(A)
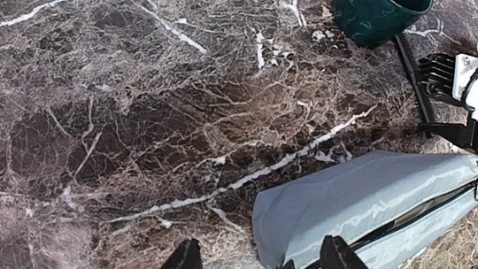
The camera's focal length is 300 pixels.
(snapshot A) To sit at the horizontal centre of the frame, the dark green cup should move left.
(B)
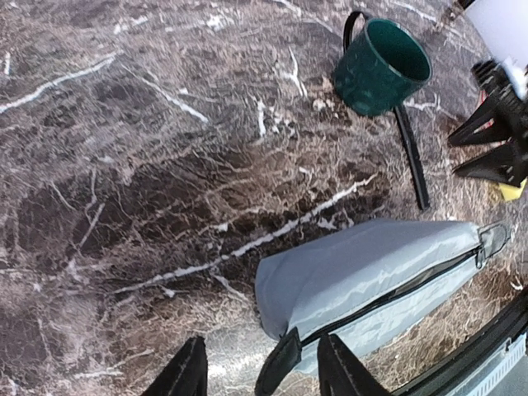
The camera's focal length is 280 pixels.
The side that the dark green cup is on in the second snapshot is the right.
